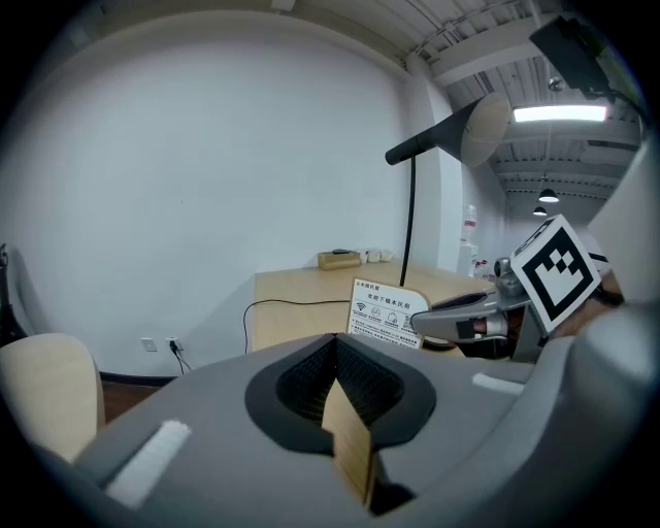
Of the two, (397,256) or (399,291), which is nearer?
(399,291)

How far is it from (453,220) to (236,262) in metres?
1.69

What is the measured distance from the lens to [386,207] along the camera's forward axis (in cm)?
108.6

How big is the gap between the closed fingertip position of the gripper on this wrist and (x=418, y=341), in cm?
13.7

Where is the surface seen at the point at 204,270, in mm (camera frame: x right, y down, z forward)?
(-626, 44, 656)

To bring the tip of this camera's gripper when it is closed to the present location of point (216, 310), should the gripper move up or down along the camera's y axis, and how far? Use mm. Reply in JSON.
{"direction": "down", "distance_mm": 213}

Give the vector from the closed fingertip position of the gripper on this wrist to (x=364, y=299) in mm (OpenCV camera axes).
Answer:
(43, 2, 113)

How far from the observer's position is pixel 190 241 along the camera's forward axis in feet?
1.97

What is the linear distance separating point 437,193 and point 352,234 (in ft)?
2.64

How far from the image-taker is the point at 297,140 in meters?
0.72

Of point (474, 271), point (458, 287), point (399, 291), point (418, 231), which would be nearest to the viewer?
point (399, 291)

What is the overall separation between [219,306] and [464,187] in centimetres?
314.8

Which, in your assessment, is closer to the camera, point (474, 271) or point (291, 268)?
point (291, 268)

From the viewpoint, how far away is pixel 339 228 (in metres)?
0.95

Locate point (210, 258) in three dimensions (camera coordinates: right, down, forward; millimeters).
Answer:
(-588, -17, 661)

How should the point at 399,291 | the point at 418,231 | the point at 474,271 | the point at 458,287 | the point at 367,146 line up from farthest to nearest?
the point at 474,271 → the point at 418,231 → the point at 367,146 → the point at 458,287 → the point at 399,291

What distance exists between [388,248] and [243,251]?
995 mm

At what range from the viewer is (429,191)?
108.9cm

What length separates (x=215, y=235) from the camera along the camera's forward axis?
651mm

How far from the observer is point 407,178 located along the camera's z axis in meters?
1.14

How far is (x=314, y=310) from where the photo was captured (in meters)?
0.43

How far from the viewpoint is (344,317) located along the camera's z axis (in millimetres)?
405

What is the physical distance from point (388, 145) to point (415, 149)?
966 millimetres

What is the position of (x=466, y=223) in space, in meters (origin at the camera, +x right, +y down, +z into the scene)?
(1.583, -0.448, 1.437)

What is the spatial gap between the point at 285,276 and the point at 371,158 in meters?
0.97

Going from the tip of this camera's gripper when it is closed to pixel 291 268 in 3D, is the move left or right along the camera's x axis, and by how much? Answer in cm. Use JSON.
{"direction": "left", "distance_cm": 22.6}
